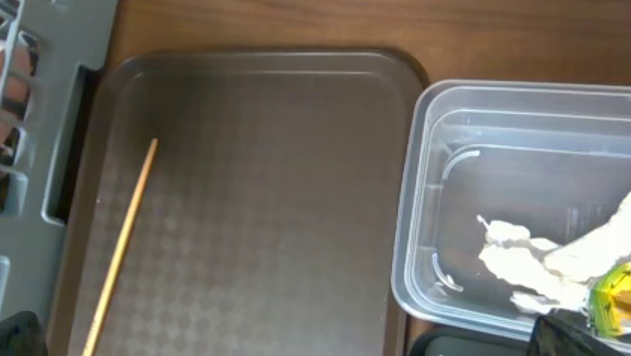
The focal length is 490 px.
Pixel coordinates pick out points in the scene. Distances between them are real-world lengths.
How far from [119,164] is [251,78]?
145mm

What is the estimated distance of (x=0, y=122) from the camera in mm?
367

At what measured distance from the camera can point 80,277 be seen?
1.381 ft

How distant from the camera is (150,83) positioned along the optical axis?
1.460 ft

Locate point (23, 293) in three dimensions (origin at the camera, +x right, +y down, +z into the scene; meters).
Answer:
(-0.248, 0.098, 0.394)

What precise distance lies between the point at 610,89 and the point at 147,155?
13.73 inches

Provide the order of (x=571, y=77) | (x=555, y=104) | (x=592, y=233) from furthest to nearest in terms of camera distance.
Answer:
(x=571, y=77), (x=592, y=233), (x=555, y=104)

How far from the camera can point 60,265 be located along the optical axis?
0.424 metres

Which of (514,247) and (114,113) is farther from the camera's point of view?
(114,113)

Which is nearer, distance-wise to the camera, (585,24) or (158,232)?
(585,24)

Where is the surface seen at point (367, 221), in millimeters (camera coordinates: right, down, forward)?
(38, 33, 373)

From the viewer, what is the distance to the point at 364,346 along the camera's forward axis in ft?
1.164

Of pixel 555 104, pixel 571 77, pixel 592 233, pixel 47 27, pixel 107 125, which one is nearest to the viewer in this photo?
pixel 555 104

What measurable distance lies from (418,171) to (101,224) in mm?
300

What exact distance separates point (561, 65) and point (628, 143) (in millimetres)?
72

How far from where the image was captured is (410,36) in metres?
0.396

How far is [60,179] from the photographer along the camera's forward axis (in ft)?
1.398

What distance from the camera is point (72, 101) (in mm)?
432

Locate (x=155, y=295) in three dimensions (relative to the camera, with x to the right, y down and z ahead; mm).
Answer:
(-135, 99, 401)

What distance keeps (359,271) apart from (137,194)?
20.6 cm

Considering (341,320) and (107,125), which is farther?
(107,125)

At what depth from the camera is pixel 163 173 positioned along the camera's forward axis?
1.388ft

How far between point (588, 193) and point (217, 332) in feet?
0.943
